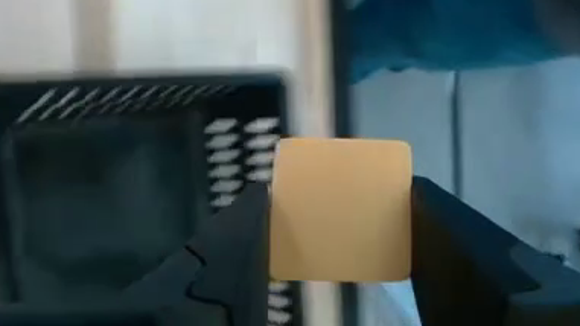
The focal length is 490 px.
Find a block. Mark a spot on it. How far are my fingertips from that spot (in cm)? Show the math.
Where the fingertips would meet: at (330, 207), depth ≈ 11.0 cm
Block: at (343, 177), depth ≈ 10.6 cm
Forward = object depth − fingertip depth = 10.6 − 11.0 = -0.4 cm
Right of the fingertips ≈ 0.2 cm
Down from the fingertips ≈ -0.7 cm
Total distance = √(forward² + right² + down²) = √((-0.4)² + 0.2² + (-0.7)²) = 0.8 cm
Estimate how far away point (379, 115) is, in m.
1.583
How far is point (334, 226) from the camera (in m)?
0.103
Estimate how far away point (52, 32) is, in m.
0.195
